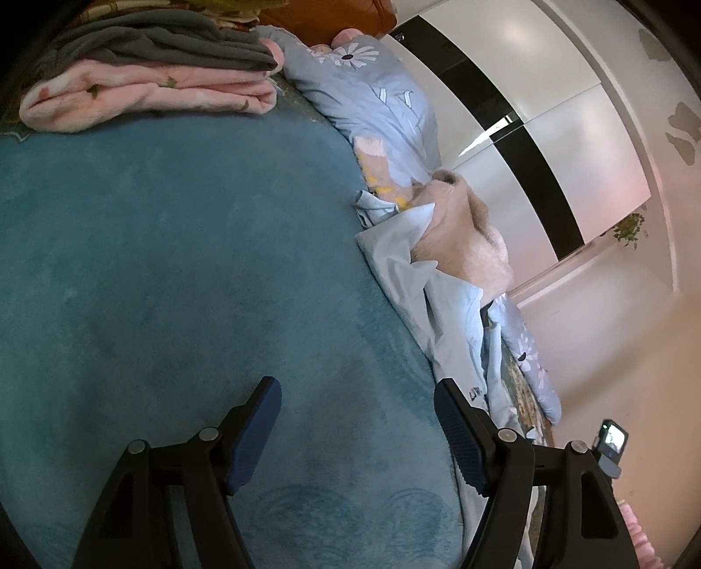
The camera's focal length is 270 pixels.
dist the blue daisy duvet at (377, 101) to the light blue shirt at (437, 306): 78.8 cm
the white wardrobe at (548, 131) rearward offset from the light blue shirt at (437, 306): 86.1 cm
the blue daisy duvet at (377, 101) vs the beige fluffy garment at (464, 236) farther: The blue daisy duvet
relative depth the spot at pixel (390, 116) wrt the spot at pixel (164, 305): 63.8 cm
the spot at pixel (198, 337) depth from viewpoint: 10.7 cm
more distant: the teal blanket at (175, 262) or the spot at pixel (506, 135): The spot at pixel (506, 135)
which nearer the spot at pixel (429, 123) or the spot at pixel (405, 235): The spot at pixel (405, 235)
